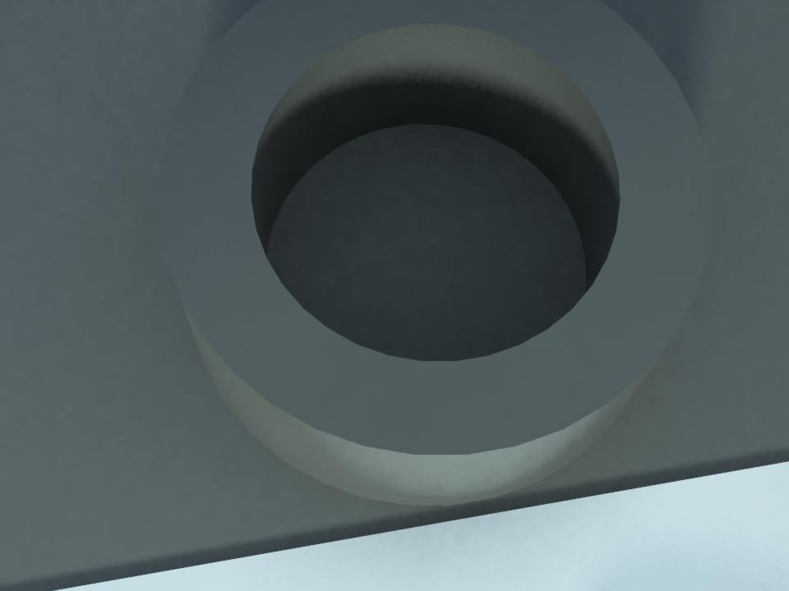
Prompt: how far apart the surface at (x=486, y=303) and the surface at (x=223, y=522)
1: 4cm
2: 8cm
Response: 2

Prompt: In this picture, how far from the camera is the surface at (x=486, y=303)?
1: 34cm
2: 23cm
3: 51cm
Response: 1

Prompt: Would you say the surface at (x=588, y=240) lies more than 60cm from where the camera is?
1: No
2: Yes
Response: 1

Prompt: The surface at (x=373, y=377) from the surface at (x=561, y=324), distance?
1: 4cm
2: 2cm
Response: 1

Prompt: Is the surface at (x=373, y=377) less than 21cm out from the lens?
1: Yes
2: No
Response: 2

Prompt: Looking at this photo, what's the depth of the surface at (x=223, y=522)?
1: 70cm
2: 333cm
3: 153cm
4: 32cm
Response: 4

